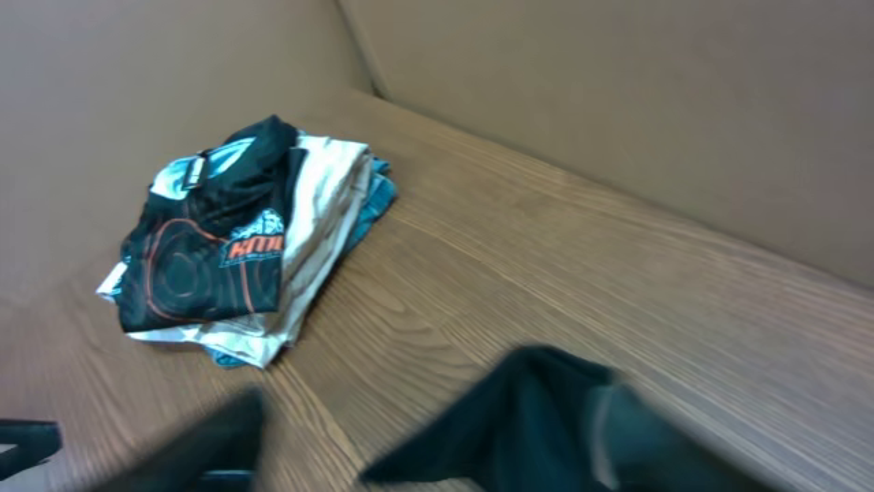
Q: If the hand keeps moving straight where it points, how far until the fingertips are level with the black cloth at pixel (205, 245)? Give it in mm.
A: About 317 millimeters.
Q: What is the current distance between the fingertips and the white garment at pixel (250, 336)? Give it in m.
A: 0.401 meters away.
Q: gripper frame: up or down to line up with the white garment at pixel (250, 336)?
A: Go down.
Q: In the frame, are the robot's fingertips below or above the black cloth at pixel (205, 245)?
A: In the frame, the robot's fingertips are below the black cloth at pixel (205, 245).
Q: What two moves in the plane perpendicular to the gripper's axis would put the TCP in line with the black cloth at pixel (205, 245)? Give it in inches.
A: You'd move 8.8 inches left and 4.3 inches down.
